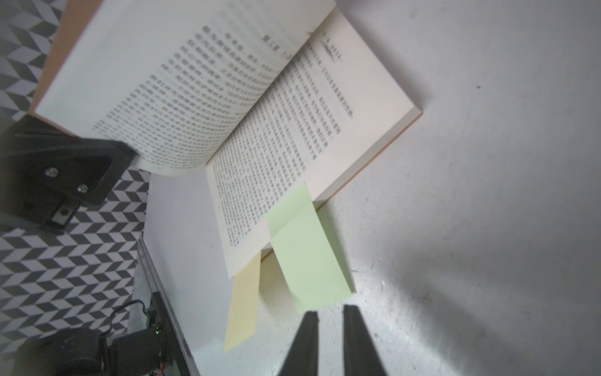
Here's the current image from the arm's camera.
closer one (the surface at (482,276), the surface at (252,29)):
The surface at (482,276).
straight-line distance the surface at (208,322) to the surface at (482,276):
29.8 cm.
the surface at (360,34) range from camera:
13.2 cm.
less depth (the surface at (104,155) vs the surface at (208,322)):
The surface at (104,155).
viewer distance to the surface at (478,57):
9.5 cm.
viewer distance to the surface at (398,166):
11.5 cm.
